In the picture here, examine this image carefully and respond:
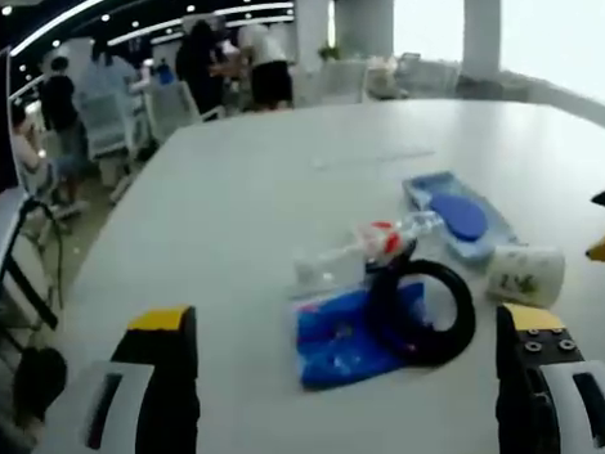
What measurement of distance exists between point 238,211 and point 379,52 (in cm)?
498.4

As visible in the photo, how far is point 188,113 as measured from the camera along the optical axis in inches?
82.06

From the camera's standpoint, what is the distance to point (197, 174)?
583mm

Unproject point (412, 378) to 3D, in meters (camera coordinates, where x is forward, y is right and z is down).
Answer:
(0.195, 0.087, 0.134)

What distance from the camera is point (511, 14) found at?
1411mm

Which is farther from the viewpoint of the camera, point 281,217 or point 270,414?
point 281,217

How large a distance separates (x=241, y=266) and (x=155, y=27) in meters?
6.59

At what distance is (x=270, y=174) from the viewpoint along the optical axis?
0.54 metres

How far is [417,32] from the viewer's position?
294.2 centimetres

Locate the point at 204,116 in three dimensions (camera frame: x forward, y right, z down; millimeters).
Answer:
(2055, -854, -889)

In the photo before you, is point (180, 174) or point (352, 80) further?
point (352, 80)

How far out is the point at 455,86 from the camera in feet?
6.83

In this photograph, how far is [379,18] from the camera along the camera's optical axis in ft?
12.14

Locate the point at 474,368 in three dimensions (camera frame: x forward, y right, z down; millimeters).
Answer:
(185, 145, 134)

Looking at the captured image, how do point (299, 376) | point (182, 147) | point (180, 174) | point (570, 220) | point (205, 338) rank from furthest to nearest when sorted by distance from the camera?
point (182, 147)
point (180, 174)
point (570, 220)
point (205, 338)
point (299, 376)

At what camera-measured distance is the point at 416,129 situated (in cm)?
72.5

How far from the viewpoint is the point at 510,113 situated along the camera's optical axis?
0.92 meters

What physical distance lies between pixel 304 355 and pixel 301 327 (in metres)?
0.03

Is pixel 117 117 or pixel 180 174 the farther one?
pixel 117 117

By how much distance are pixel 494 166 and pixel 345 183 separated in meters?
0.35

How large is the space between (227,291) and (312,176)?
0.963 feet

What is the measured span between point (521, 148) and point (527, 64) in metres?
2.13

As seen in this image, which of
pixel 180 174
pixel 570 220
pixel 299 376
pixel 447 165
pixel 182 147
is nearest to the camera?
pixel 299 376
